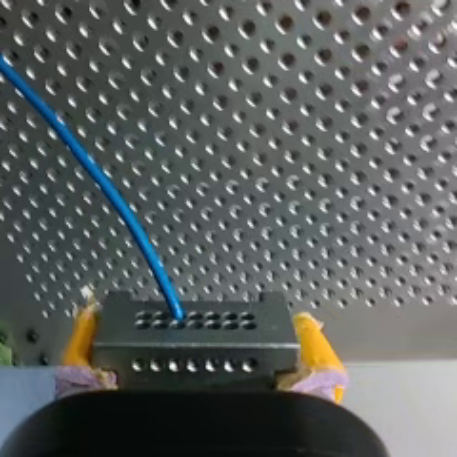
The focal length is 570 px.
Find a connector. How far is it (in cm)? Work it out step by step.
Pixel: (193, 336)
Endpoints: (94, 339), (296, 342)
Size in pixels = √((296 - 94)² + (342 - 339)²) = 202 px
Real size ≈ 4.2 cm
Depth = focal length · real size / size in pixels = 570 · 4.2 / 202 = 11.9 cm
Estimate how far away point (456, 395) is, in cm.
49.4
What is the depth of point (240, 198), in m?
0.386
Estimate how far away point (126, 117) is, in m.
0.359
